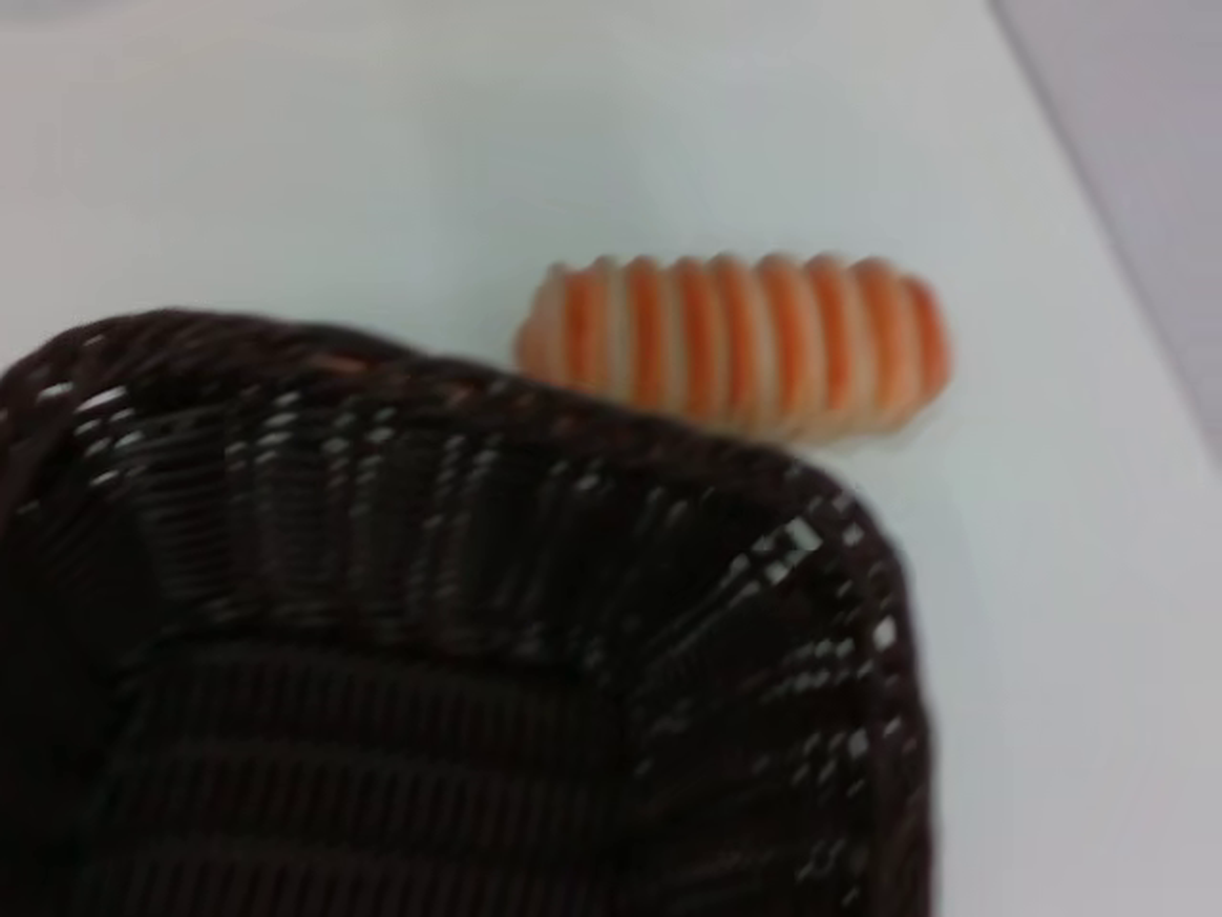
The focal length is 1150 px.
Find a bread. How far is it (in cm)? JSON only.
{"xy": [736, 342], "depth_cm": 34.6}
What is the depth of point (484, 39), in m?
0.45
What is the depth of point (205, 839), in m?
0.28
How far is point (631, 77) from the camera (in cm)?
45.8
